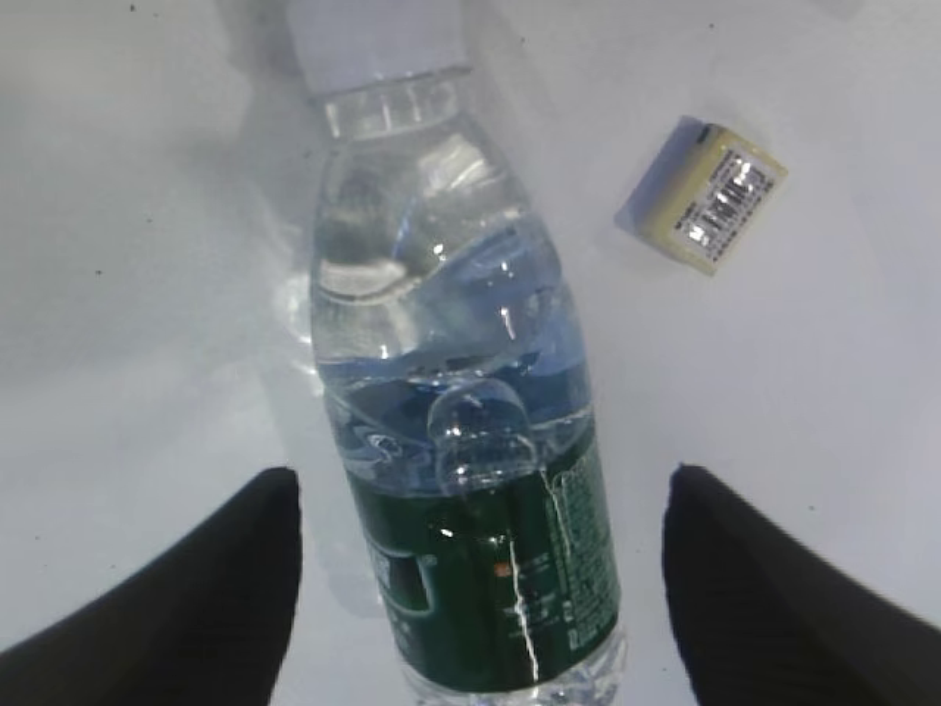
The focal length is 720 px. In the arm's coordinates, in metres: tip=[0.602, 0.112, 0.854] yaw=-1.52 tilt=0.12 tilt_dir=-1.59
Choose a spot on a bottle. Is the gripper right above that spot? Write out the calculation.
Bottle: pixel (458, 383)
Where the gripper would land: (469, 444)
Error right in the image ≈ -0.002 m
Error up in the image ≈ 0.013 m
Image right, in the arm's axes = (cos(yaw), sin(yaw)) = (cos(-1.52), sin(-1.52)) = (0.051, -0.999)
Image up, in the arm's axes = (-sin(yaw), cos(yaw)) = (0.999, 0.051)
Move = error right × image right + error up × image up = -0.002 × (0.051, -0.999) + 0.013 × (0.999, 0.051) = (0.013, 0.003) m
New position = tip + move = (0.602, 0.112) + (0.013, 0.003) = (0.615, 0.115) m
Length of the move = √(0.013² + 0.003²) = 0.013 m
Lined up (within 0.02 m)? 0.013 < 0.02, so yes
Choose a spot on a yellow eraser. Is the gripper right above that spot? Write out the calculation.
Yellow eraser: pixel (705, 196)
Where the gripper would land: (469, 444)
Error right in the image ≈ 0.062 m
Error up in the image ≈ 0.040 m
Image right, in the arm's axes = (cos(yaw), sin(yaw)) = (cos(-1.52), sin(-1.52)) = (0.051, -0.999)
Image up, in the arm's axes = (-sin(yaw), cos(yaw)) = (0.999, 0.051)
Move = error right × image right + error up × image up = 0.062 × (0.051, -0.999) + 0.040 × (0.999, 0.051) = (0.043, -0.060) m
New position = tip + move = (0.602, 0.112) + (0.043, -0.060) = (0.645, 0.052) m
Length of the move = √(0.043² + (-0.060)²) = 0.074 m
Lined up (within 0.02 m)? 0.074 ≥ 0.02, so no
